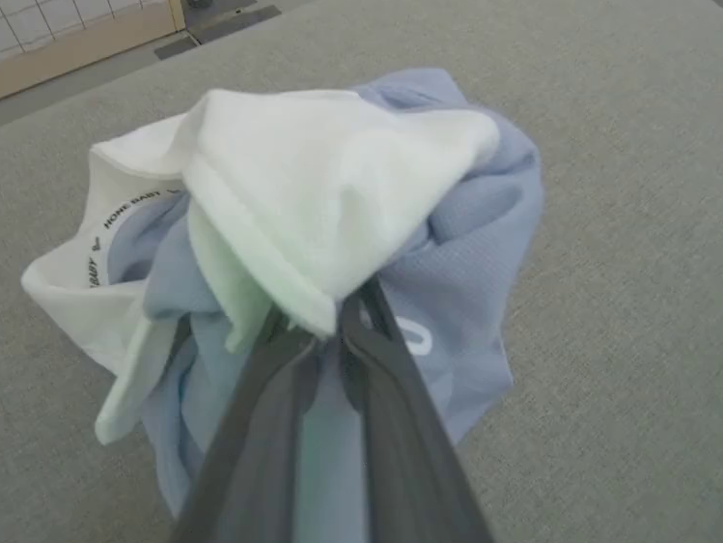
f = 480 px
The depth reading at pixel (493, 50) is three hundred fifty-one millimetres.
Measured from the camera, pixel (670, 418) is two hundred thirty-eight millimetres away.
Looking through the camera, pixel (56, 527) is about one hundred seventy-eight millimetres away.
